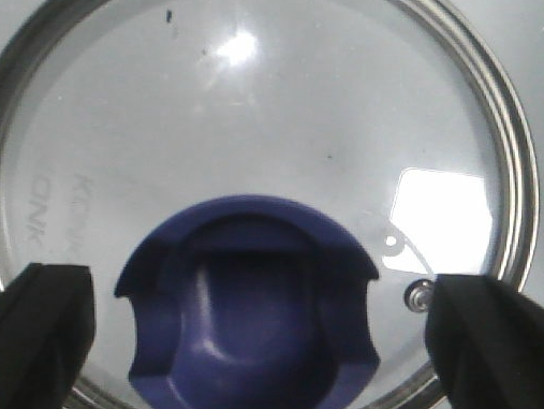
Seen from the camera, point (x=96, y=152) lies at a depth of 6.4 inches.
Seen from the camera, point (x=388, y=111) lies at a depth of 6.4 inches.
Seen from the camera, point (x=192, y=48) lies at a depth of 6.1 inches.
